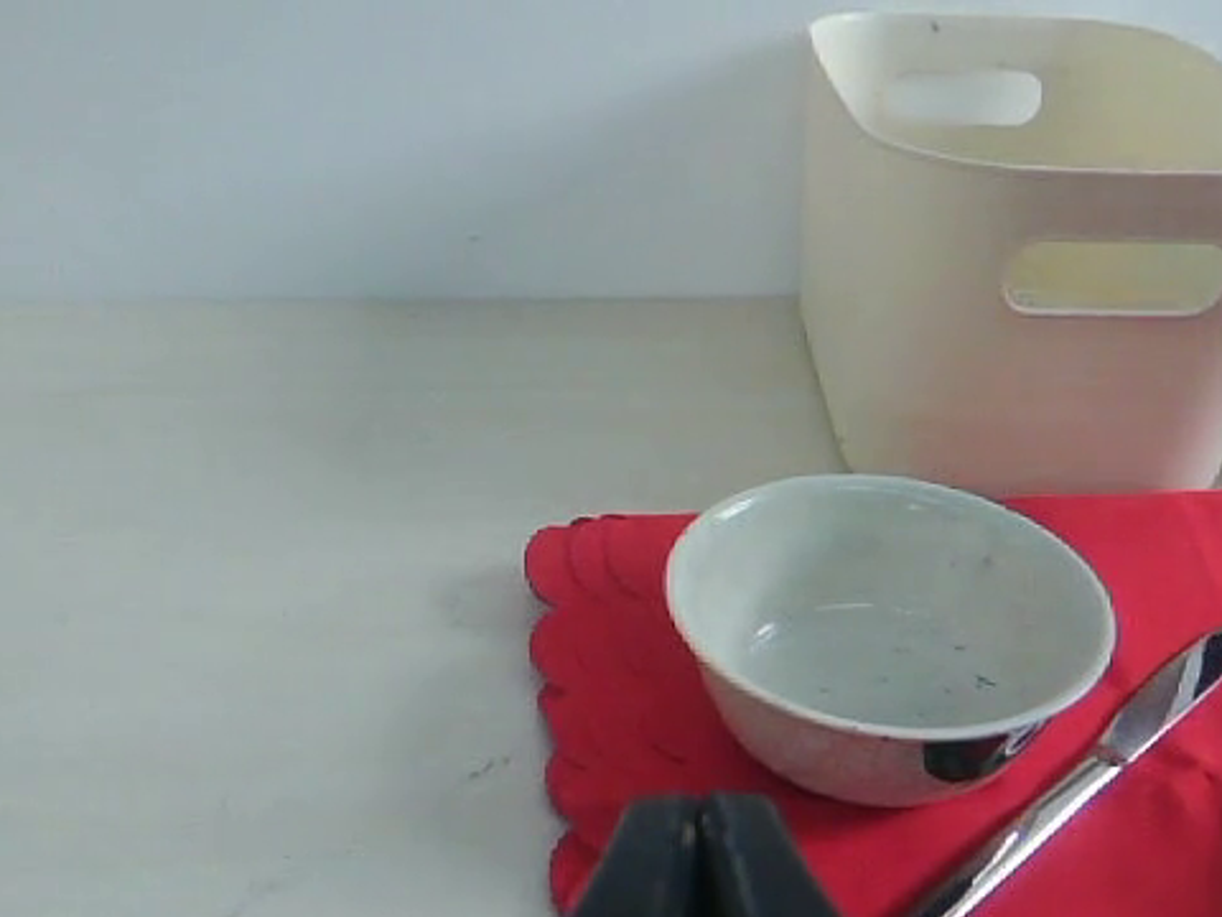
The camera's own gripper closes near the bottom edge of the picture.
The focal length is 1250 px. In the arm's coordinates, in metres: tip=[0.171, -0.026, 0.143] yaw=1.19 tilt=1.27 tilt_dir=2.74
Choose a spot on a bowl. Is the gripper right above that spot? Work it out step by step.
Bowl: pixel (892, 625)
Going straight down, the gripper lands: below the image
Error right in the image ≈ 0.076 m
Error up in the image ≈ 0.231 m
Image right, in the arm's axes = (cos(yaw), sin(yaw)) = (cos(1.19), sin(1.19)) = (0.372, 0.928)
Image up, in the arm's axes = (-sin(yaw), cos(yaw)) = (-0.928, 0.372)
Move = error right × image right + error up × image up = 0.076 × (0.372, 0.928) + 0.231 × (-0.928, 0.372) = (-0.186, 0.156) m
Target = tip + move = (0.171, -0.026) + (-0.186, 0.156) = (-0.015, 0.130) m
Distance to move = √((-0.186)² + 0.156²) = 0.243 m
Lined up (within 0.02 m)? 0.243 ≥ 0.02, so no
